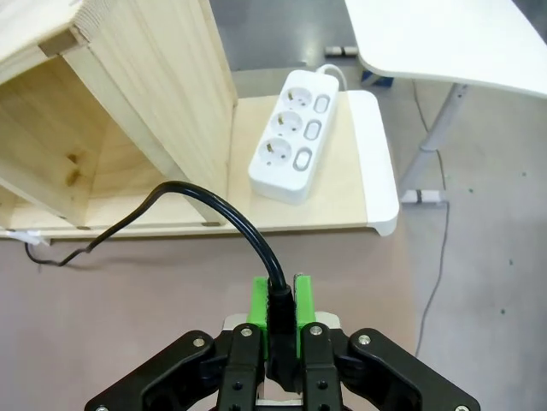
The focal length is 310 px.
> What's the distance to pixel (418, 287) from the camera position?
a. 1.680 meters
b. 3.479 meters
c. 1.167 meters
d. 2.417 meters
c.
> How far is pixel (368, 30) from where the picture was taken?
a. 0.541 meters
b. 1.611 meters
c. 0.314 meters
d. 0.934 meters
a.
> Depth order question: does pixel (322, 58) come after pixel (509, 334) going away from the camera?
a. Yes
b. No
a.
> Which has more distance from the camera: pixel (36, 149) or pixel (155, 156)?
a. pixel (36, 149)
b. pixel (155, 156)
a.
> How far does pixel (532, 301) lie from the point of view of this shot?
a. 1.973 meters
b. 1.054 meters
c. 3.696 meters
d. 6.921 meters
b.
